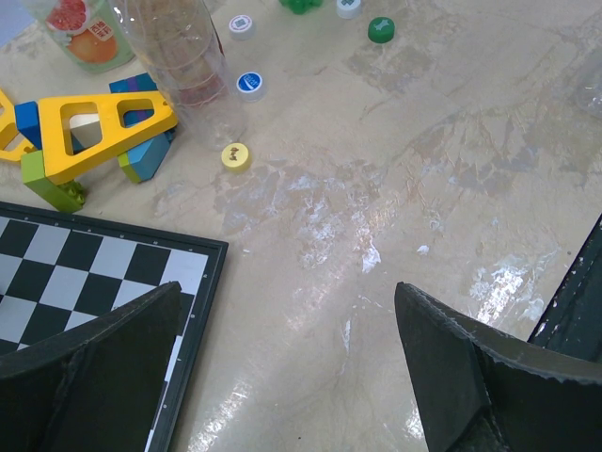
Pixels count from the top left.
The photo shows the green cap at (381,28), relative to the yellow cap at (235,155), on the right.
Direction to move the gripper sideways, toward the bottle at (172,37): left.
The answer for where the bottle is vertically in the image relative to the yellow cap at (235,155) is up.
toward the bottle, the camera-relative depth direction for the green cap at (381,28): closer
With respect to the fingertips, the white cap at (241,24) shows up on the left side of the frame.
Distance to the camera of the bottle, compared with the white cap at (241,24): closer.
